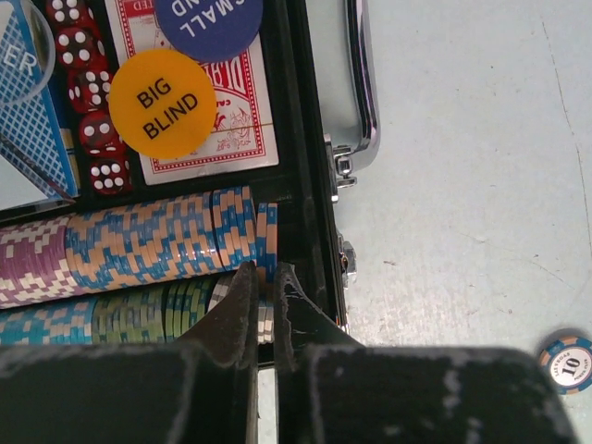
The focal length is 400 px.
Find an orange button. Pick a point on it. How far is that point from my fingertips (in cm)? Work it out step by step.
Where the fingertips would meet: at (268, 271), depth ≈ 14.9 cm
Orange button: at (162, 94), depth ≈ 17.9 cm
Forward = object depth - fingertip depth = 17.9 - 14.9 = 3.0 cm
Right of the fingertips ≈ -4.8 cm
Down from the fingertips ≈ -7.6 cm
Straight-line distance = √(forward² + right² + down²) = √(3.0² + (-4.8)² + (-7.6)²) = 9.5 cm
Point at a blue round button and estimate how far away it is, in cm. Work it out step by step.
Pixel: (208, 27)
Edges: (162, 30), (257, 30)
Size in pixels = 257 - 162 = 95 px
Physical size ≈ 4.2 cm
Distance = focal length · physical size / size in pixels = 400 · 4.2 / 95 = 17.7 cm
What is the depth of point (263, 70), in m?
0.182
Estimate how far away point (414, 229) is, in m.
0.230
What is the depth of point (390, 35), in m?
0.206
